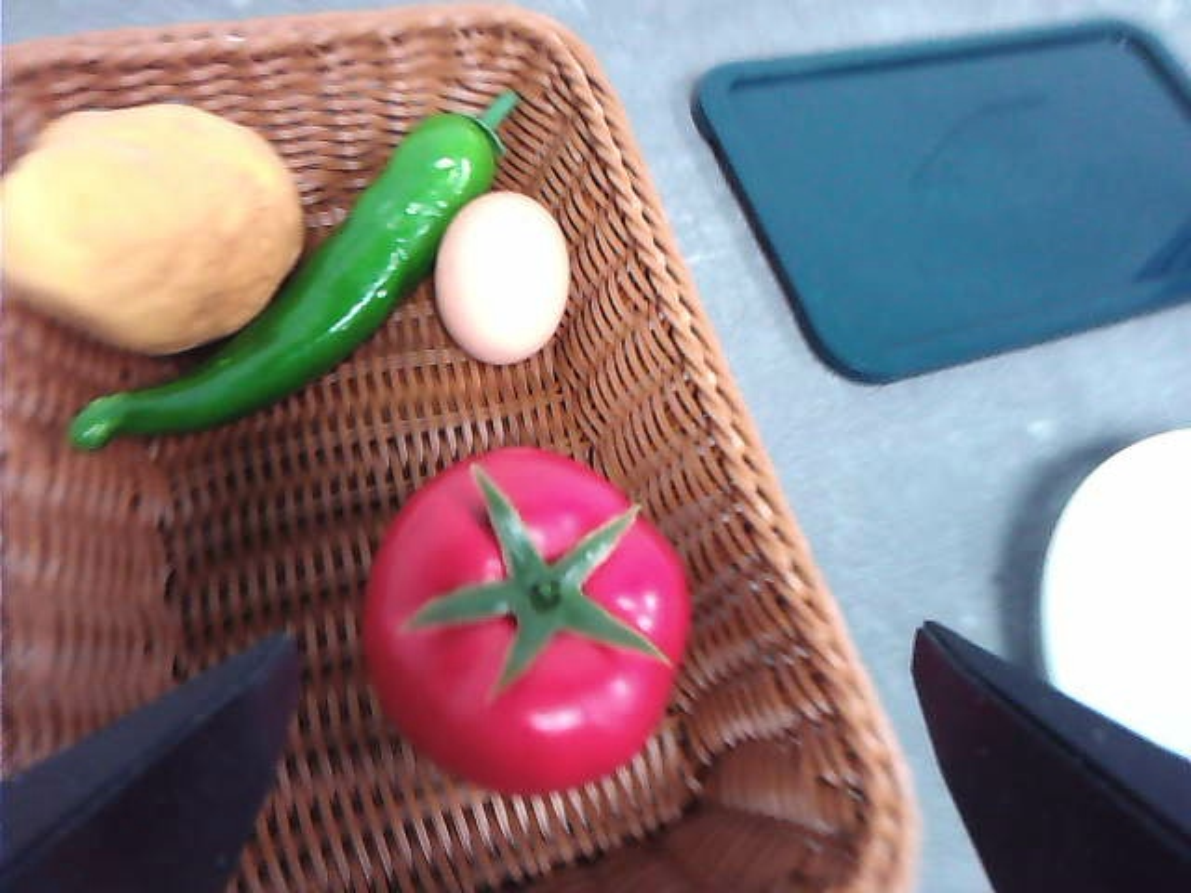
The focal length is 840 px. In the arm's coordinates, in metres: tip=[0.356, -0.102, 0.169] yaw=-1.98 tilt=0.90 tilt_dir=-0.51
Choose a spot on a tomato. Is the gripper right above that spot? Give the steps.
Tomato: pixel (523, 650)
Going straight down, the gripper lands at: (573, 752)
Gap right in the image ~ -0.012 m
Gap up in the image ~ 0.019 m
Image right, in the arm's axes = (cos(yaw), sin(yaw)) = (cos(-1.98), sin(-1.98)) = (-0.398, -0.917)
Image up, in the arm's axes = (-sin(yaw), cos(yaw)) = (0.917, -0.398)
Move = gap right * image right + gap up * image up = -0.012 * (-0.398, -0.917) + 0.019 * (0.917, -0.398) = (0.022, 0.003) m
Target = tip + move = (0.356, -0.102) + (0.022, 0.003) = (0.378, -0.099) m
Distance to move = sqrt(0.022**2 + 0.003**2) = 0.022 m
Lined up (within 0.02 m)? 0.022 >= 0.02, so no
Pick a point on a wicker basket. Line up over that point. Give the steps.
Wicker basket: pixel (159, 553)
Going straight down, the gripper lands at: (573, 752)
Gap right in the image ~ -0.116 m
Gap up in the image ~ 0.062 m
Image right, in the arm's axes = (cos(yaw), sin(yaw)) = (cos(-1.98), sin(-1.98)) = (-0.398, -0.917)
Image up, in the arm's axes = (-sin(yaw), cos(yaw)) = (0.917, -0.398)
Move = gap right * image right + gap up * image up = -0.116 * (-0.398, -0.917) + 0.062 * (0.917, -0.398) = (0.103, 0.082) m
Target = tip + move = (0.356, -0.102) + (0.103, 0.082) = (0.459, -0.020) m
Distance to move = sqrt(0.103**2 + 0.082**2) = 0.132 m
Lined up already (within 0.02 m)? 0.132 >= 0.02, so no
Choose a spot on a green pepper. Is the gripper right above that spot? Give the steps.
Green pepper: pixel (378, 255)
Going straight down, the gripper lands at: (573, 752)
Gap right in the image ~ -0.065 m
Gap up in the image ~ 0.158 m
Image right, in the arm's axes = (cos(yaw), sin(yaw)) = (cos(-1.98), sin(-1.98)) = (-0.398, -0.917)
Image up, in the arm's axes = (-sin(yaw), cos(yaw)) = (0.917, -0.398)
Move = gap right * image right + gap up * image up = -0.065 * (-0.398, -0.917) + 0.158 * (0.917, -0.398) = (0.171, -0.003) m
Target = tip + move = (0.356, -0.102) + (0.171, -0.003) = (0.527, -0.105) m
Distance to move = sqrt(0.171**2 + (-0.003)**2) = 0.171 m
Lined up (within 0.02 m)? 0.171 >= 0.02, so no
